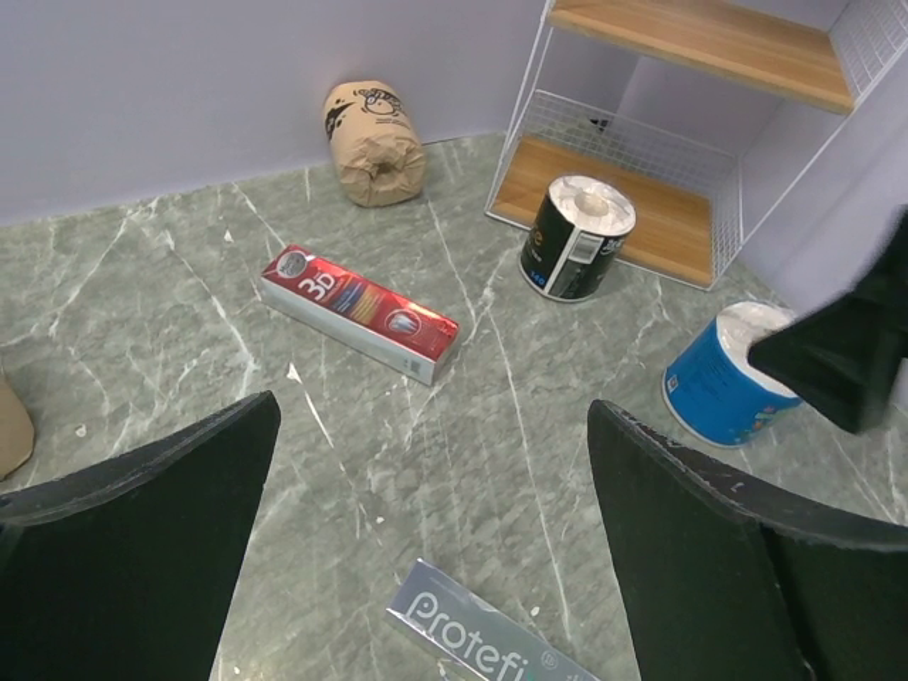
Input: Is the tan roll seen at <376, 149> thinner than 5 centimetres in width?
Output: no
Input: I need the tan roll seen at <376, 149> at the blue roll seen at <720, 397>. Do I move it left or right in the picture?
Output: right
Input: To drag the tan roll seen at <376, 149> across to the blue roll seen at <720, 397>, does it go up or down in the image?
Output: down
